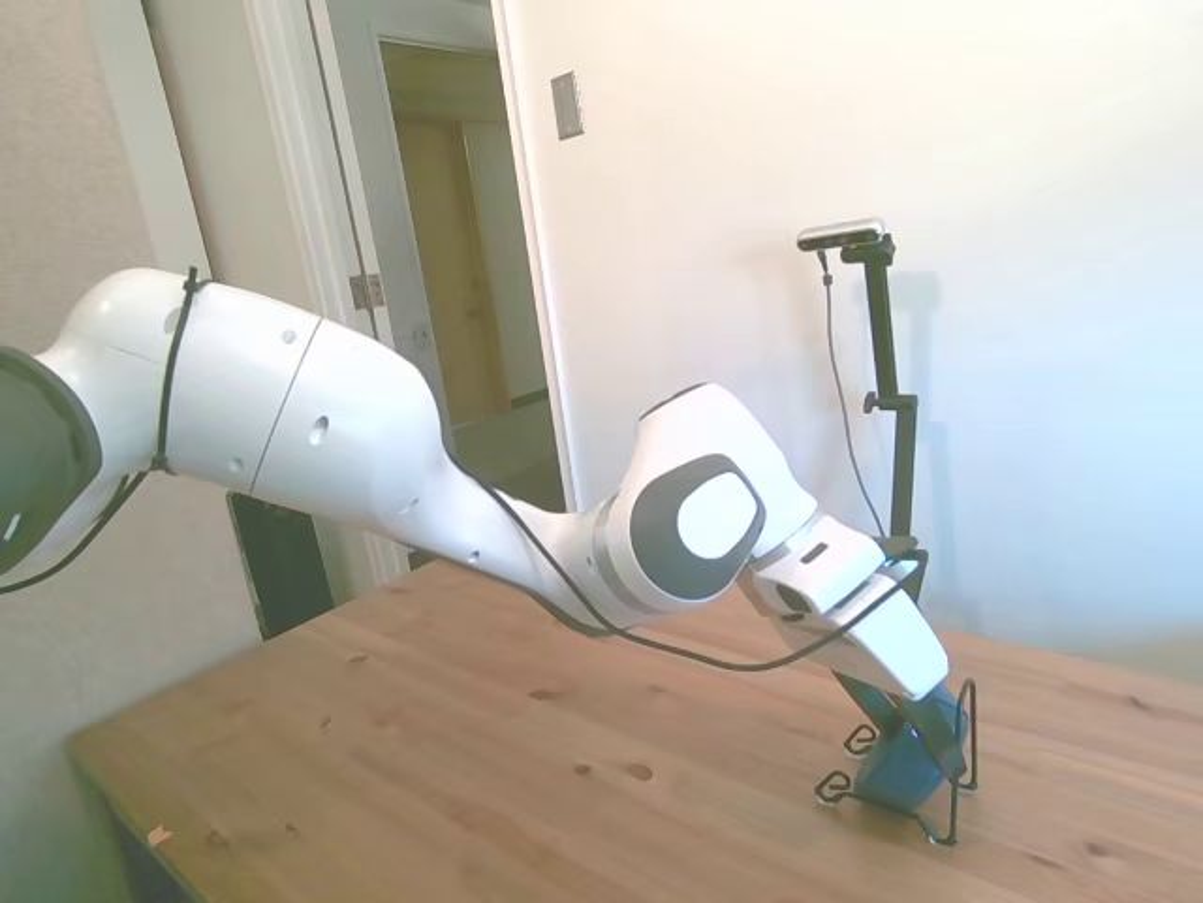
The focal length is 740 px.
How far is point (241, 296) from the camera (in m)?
0.397
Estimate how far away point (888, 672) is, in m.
0.474
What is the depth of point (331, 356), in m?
0.392
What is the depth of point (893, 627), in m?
0.475
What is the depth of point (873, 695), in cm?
60.0
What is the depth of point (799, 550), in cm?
52.7
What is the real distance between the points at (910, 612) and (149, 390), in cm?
45.8
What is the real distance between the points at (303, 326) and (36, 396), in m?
0.123
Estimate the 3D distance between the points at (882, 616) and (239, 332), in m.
0.415
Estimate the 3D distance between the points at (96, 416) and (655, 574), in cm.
31.2
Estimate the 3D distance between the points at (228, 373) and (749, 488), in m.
0.323
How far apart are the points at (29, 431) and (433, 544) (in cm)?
24.1
